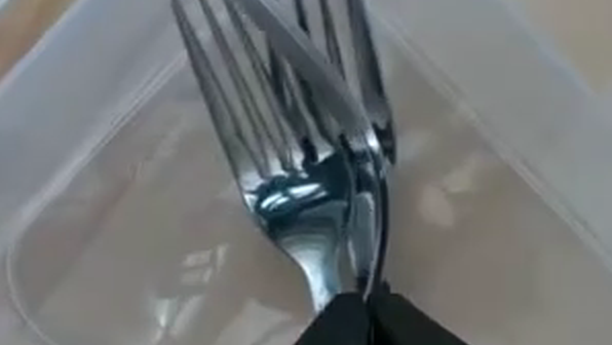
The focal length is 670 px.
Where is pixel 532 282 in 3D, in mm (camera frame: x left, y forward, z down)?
(-60, 173, 29)

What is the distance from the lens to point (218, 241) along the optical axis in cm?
17.4

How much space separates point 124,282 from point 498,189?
10.1cm

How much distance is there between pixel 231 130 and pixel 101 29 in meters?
0.045

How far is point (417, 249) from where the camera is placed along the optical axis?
173mm

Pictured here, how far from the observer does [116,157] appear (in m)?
0.173

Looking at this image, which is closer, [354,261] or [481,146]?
[354,261]

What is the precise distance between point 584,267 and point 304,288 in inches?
2.91

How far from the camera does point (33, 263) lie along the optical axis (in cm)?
17.4

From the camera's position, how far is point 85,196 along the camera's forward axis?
173 millimetres

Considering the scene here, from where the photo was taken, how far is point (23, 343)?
175 millimetres

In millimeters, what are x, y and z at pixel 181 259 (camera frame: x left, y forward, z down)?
(33, 174, 23)

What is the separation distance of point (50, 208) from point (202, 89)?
0.172 feet

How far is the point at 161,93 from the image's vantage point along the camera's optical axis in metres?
0.172

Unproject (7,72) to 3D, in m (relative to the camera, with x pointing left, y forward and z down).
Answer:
(0.077, 0.172, -0.025)

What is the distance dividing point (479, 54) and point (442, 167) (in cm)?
3.0

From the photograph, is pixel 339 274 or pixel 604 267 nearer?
pixel 339 274

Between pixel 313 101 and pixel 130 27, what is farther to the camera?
pixel 130 27

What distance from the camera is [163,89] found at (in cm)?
17.2

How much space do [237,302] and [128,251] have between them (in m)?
0.031

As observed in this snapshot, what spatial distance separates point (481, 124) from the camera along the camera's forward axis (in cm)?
17.2
